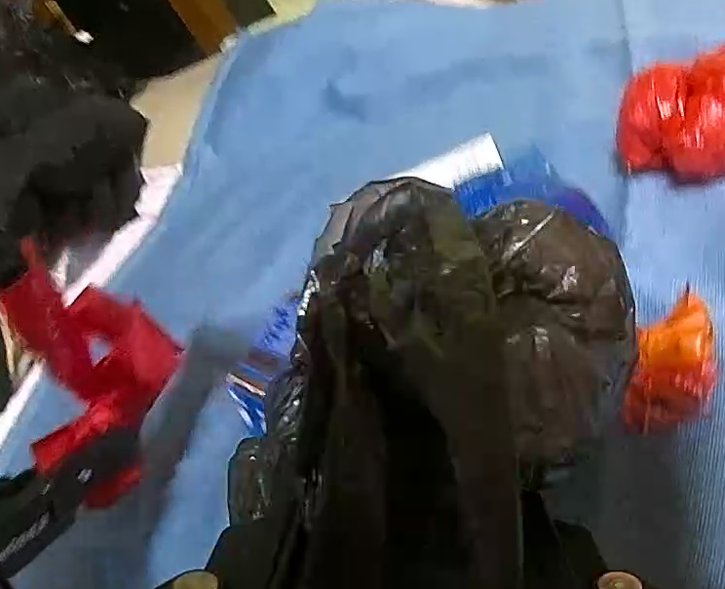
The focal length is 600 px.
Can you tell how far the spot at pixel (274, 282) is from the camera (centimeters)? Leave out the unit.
40.9
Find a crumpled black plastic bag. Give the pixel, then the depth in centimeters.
(448, 369), 8.8cm
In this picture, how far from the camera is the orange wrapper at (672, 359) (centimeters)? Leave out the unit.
17.3
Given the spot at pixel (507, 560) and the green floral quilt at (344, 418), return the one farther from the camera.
Not found.
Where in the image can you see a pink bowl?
Not visible.
